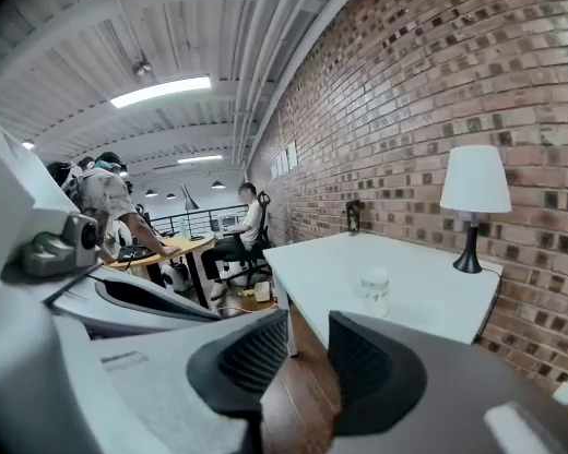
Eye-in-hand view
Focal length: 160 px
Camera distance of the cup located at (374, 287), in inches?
Around 10.7in.

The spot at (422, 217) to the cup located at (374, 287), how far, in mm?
The distance is about 541mm.

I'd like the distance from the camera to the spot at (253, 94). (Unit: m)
That's 2.080m.

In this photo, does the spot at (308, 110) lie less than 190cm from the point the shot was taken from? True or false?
true

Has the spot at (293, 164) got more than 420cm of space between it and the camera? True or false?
false

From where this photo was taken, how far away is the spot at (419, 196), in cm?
56.2cm, roughly.

